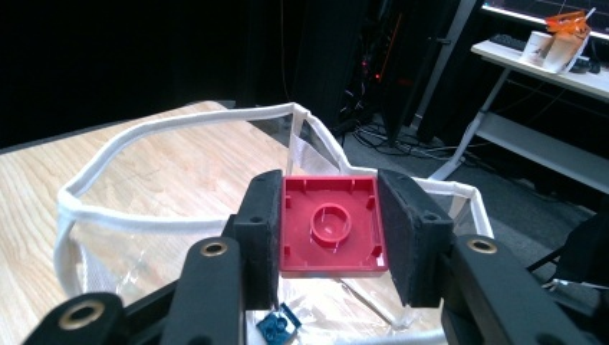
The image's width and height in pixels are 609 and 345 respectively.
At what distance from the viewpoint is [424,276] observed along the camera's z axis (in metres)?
0.075

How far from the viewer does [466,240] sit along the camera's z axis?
0.070 meters

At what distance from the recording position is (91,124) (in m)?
1.302

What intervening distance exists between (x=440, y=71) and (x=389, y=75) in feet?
0.973

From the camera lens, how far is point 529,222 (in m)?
1.609

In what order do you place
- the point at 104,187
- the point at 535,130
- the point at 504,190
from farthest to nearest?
the point at 504,190
the point at 535,130
the point at 104,187

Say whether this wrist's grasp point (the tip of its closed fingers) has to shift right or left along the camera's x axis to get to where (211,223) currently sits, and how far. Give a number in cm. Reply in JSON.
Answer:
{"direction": "left", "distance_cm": 6.2}

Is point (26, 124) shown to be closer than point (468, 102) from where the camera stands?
Yes

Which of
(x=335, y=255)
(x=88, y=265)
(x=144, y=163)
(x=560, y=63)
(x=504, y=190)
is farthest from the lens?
(x=504, y=190)

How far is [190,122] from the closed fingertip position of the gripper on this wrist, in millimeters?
180

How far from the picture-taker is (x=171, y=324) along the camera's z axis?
0.160 feet

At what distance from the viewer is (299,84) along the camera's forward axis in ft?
5.400

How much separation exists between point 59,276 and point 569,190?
2.306m

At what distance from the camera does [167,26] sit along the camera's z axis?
1333 millimetres

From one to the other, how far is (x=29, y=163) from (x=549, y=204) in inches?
88.12

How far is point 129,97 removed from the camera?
1.365 meters

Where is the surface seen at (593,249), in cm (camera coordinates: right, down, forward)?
(69.2, 18.3, 74.1)

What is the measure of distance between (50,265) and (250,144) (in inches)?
13.55

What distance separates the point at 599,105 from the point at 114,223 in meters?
1.994

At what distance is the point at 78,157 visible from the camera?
48.1 cm

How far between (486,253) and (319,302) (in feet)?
1.074

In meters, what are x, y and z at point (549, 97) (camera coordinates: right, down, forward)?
(1.250, -0.385, 1.578)

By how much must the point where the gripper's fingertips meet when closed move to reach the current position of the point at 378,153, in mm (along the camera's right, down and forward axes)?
(441, -124, 1777)

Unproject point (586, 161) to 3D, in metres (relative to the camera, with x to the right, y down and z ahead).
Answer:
(1.376, -0.053, 1.508)

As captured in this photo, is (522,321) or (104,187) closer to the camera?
(522,321)

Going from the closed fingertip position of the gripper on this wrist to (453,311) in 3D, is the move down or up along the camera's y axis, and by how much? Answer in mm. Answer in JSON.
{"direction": "down", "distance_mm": 25}

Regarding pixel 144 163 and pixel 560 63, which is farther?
pixel 560 63
